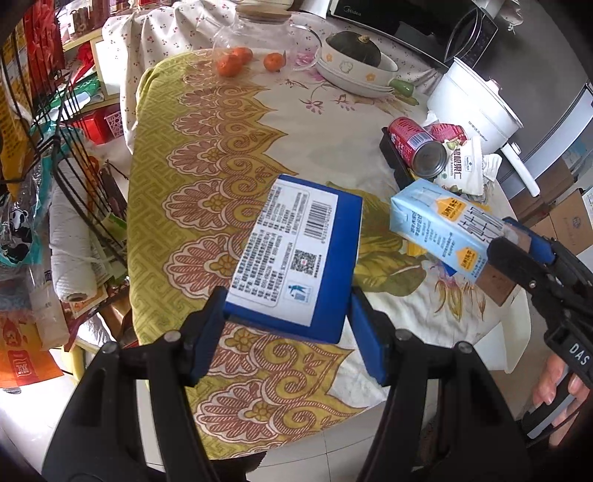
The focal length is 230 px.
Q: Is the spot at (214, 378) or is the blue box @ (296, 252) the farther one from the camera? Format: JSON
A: {"result": "spot at (214, 378)"}
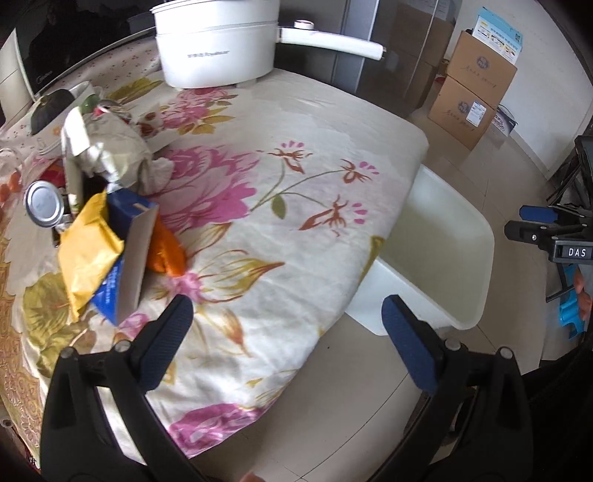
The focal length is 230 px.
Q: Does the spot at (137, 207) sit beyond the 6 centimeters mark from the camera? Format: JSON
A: {"result": true}
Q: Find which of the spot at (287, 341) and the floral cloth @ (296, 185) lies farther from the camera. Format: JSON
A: {"result": "floral cloth @ (296, 185)"}
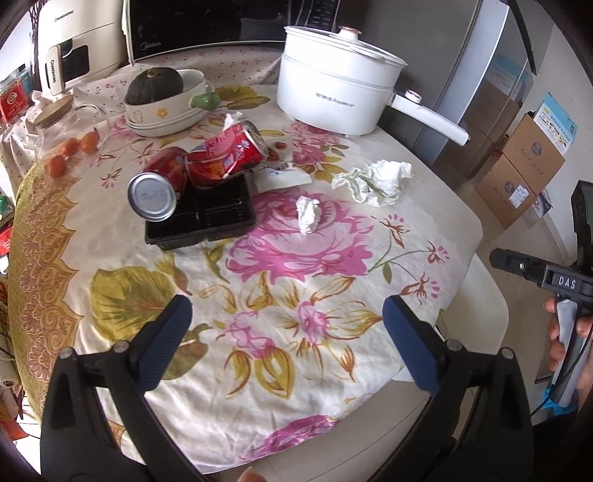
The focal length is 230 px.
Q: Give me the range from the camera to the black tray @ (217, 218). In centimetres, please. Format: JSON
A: {"result_cm": 25.0}
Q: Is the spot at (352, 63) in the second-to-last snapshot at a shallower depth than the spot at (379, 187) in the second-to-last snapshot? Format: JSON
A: {"result": false}
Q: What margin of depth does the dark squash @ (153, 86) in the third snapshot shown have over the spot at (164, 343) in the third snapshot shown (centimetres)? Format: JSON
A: {"result_cm": 17.8}
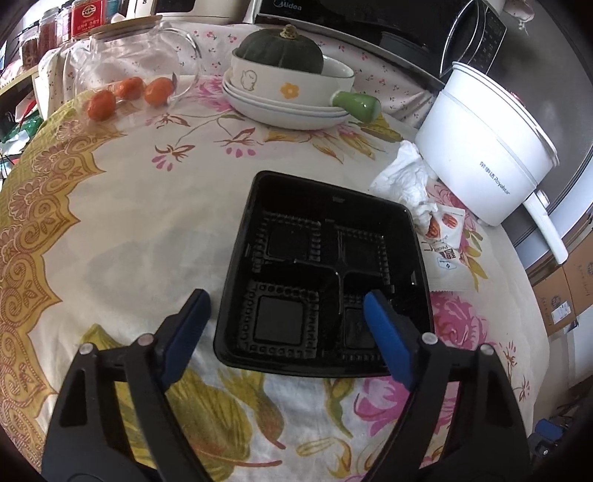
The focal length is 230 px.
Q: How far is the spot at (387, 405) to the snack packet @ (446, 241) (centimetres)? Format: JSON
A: {"result_cm": 14.9}
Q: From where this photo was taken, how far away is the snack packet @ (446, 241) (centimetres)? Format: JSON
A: {"result_cm": 17.2}
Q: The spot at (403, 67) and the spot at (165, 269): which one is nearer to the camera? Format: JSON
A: {"result": "spot at (165, 269)"}
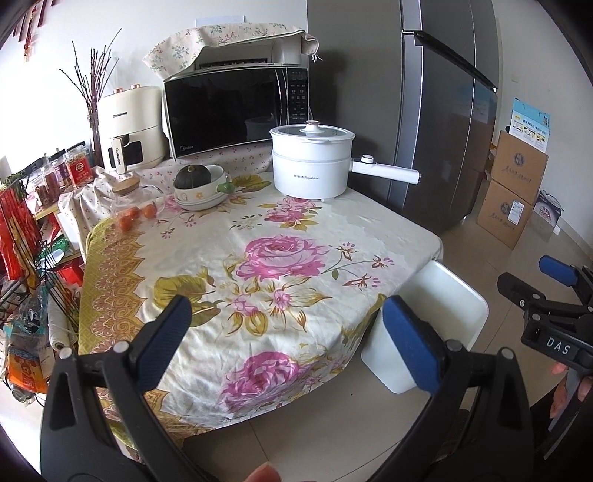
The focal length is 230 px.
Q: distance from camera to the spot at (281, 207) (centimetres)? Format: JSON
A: {"result_cm": 59.1}
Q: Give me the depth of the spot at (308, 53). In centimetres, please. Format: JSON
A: {"result_cm": 55.7}
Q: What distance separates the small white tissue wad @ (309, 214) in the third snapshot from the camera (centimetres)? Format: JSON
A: {"result_cm": 23.5}
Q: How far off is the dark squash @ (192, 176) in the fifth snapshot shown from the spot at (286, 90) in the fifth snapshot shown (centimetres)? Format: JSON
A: {"result_cm": 39.0}
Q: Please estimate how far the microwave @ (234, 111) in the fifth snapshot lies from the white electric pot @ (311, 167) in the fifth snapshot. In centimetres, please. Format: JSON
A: {"result_cm": 30.2}
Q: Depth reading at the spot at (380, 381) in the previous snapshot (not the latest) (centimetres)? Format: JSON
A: {"result_cm": 11.0}
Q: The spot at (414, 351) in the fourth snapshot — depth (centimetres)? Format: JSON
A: {"result_cm": 6.3}
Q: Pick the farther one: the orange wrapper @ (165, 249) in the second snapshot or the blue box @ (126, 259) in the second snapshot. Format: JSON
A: {"result": "orange wrapper"}
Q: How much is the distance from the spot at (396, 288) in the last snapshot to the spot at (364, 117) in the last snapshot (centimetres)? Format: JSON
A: {"result_cm": 59.9}
